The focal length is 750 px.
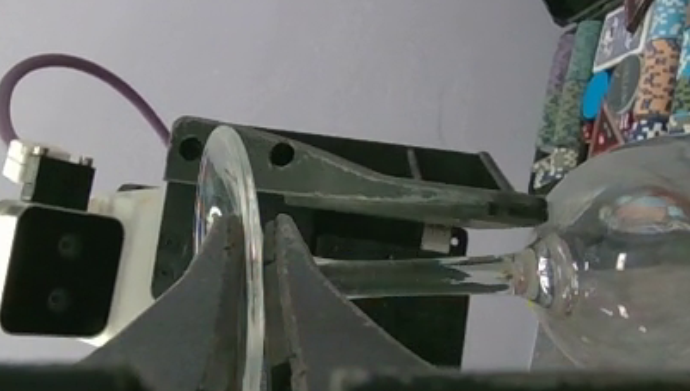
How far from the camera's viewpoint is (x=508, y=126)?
3.321ft

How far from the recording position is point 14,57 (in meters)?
0.895

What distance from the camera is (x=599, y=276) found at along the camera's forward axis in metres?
0.188

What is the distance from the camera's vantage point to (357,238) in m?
0.232

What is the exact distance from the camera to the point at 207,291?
100 millimetres

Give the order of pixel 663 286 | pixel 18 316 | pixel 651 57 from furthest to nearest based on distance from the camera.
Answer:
pixel 651 57 > pixel 18 316 > pixel 663 286

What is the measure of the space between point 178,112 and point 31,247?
715mm

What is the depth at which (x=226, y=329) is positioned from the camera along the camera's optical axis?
0.089 m

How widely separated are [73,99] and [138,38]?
0.374 ft

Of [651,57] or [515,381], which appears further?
[651,57]

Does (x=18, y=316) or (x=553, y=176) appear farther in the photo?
(x=553, y=176)

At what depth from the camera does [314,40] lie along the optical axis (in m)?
0.972

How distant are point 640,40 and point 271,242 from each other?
2.190ft

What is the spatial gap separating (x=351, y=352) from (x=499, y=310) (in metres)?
0.936

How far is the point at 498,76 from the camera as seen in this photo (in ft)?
3.329

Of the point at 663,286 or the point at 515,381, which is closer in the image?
the point at 515,381

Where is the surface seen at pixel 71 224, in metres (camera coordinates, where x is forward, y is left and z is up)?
(0.244, 0.093, -0.010)

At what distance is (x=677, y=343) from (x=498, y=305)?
812mm

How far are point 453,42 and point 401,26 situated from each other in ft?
0.239

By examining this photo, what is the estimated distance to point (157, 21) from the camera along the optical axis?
93.4cm

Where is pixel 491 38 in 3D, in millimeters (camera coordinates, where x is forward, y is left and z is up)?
(1017, -194, 212)

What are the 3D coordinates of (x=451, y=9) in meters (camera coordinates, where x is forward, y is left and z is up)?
(1.009, -0.141, 0.252)

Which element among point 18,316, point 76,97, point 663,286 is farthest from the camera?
point 76,97
